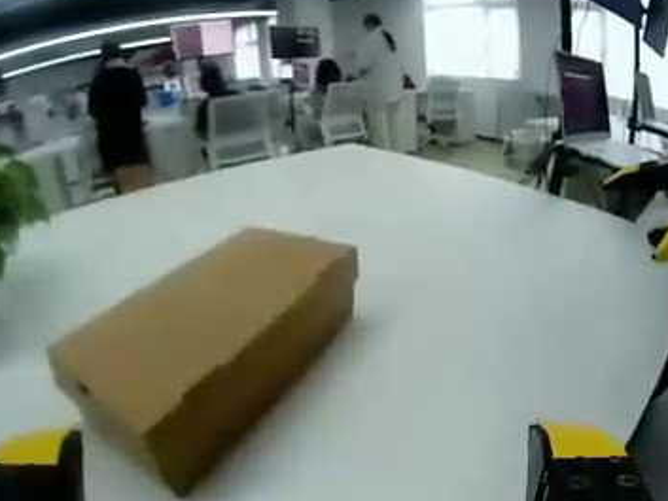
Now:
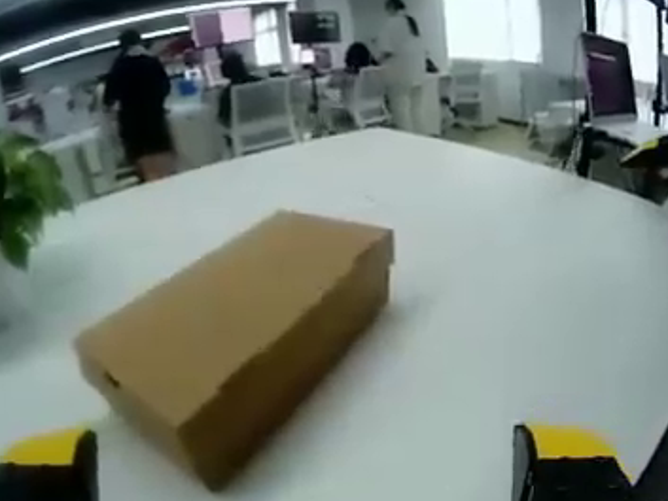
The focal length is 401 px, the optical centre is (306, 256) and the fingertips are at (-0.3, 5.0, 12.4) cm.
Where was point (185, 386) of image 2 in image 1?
[151, 394]
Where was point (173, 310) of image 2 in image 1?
[142, 321]
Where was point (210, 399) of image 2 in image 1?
[175, 408]
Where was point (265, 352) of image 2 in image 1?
[228, 363]
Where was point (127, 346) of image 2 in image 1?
[98, 355]
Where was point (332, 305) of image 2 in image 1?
[295, 319]
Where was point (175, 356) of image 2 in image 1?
[142, 365]
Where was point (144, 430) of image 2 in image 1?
[112, 436]
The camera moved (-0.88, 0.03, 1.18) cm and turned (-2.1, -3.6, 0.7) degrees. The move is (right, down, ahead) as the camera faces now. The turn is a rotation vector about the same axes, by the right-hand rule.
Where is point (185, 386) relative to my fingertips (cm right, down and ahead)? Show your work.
In image 1: (151, 394)
Lens distortion: too large to triangulate
Estimated depth ≈ 24.6 cm
Right of the camera ≈ -8.0 cm
Down from the camera ≈ 8.6 cm
From the fingertips = (right, down, depth) - fingertips = (-8.0, 8.6, 24.6) - (-0.3, 5.0, 12.4) = (-7.7, 3.6, 12.2) cm
Would closing now pinch that exact spot? no
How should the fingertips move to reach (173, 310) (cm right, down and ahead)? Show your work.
In image 1: (142, 321)
Lens distortion: small
Without the rotation = (142, 321) rotated by (2.1, 3.6, -0.7) degrees = (172, 306)
Disparity in y = 306 - 310 = -4 px, too small to triangulate
Estimated depth ≈ 32.6 cm
Right of the camera ≈ -11.3 cm
Down from the camera ≈ 4.7 cm
From the fingertips = (right, down, depth) - fingertips = (-11.3, 4.7, 32.6) - (-0.3, 5.0, 12.4) = (-11.0, -0.3, 20.2) cm
Would closing now pinch that exact spot? no
